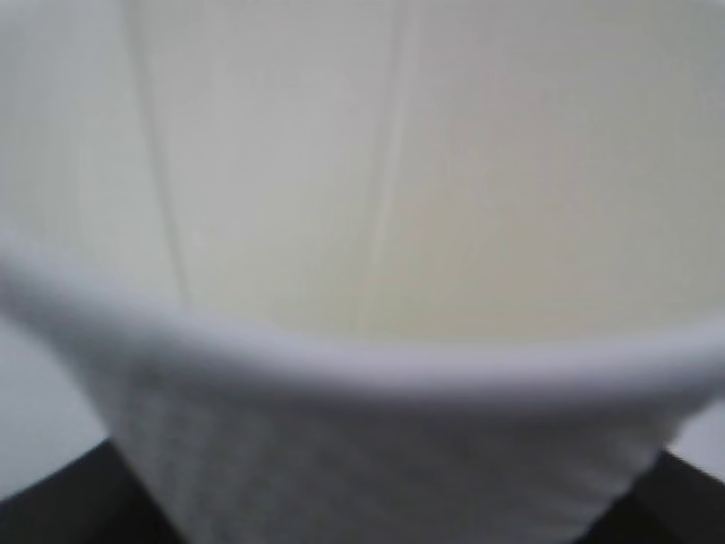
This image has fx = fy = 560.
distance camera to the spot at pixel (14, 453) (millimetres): 202
